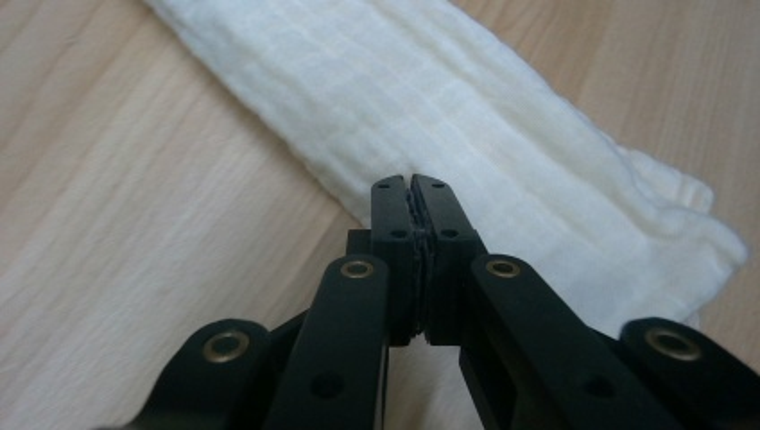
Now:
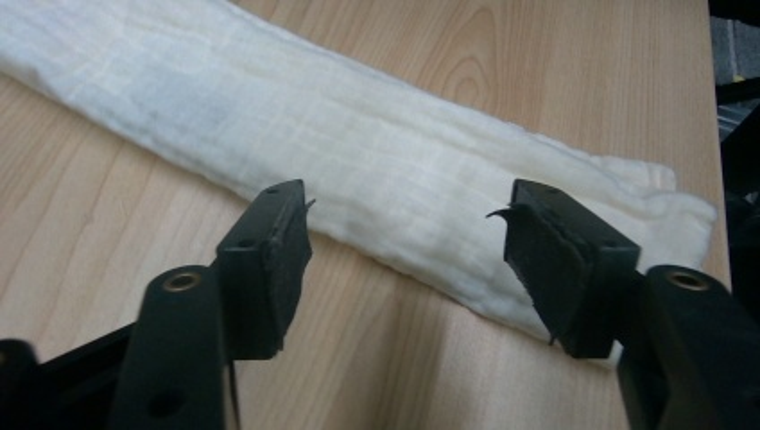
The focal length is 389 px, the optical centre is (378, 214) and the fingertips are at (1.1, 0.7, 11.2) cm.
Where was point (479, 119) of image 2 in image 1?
[489, 41]
